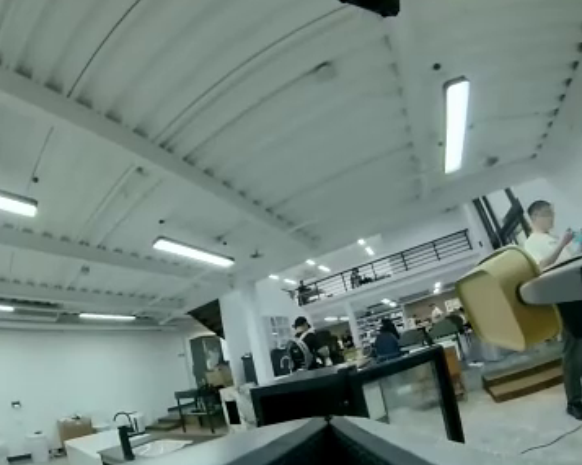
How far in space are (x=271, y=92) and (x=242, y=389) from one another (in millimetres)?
4499

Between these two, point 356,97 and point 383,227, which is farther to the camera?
point 383,227

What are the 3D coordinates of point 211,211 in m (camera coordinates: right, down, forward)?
(-1.021, -0.288, 3.196)

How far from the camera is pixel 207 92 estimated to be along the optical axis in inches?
73.21

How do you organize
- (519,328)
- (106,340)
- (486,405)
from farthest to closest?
(106,340), (486,405), (519,328)

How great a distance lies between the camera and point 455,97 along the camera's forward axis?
162.0 centimetres

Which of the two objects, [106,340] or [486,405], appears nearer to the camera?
[486,405]

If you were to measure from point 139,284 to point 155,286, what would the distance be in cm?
33.9

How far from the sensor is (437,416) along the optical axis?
1.999 ft

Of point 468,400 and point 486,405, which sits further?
point 468,400

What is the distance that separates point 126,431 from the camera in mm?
1011

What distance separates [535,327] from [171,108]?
7.829 ft

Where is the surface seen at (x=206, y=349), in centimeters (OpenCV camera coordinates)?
(-210.5, 269.7, 532.7)

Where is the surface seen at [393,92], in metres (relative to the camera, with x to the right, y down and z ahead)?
(0.873, -1.315, 2.055)

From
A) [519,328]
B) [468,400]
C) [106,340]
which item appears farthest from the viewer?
[106,340]

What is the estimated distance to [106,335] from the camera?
4.794 meters

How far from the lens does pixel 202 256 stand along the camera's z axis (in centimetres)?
345.8

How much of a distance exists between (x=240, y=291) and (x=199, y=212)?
2.399 metres

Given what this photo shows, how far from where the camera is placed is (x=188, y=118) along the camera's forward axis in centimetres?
201.6

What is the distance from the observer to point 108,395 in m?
4.087

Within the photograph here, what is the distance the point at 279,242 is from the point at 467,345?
4273 mm

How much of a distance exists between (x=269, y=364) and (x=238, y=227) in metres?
2.751

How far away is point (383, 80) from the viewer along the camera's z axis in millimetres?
1949
